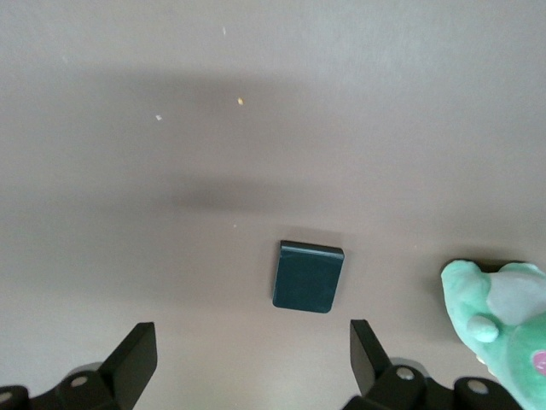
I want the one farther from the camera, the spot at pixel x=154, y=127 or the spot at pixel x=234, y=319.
The spot at pixel x=234, y=319
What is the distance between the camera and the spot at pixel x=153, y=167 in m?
About 0.347 m
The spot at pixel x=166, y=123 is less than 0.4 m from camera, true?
Yes
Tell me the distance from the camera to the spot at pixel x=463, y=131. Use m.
About 0.317 m
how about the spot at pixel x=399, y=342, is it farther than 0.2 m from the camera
Yes
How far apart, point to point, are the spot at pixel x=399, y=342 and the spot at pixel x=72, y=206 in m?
About 0.430 m
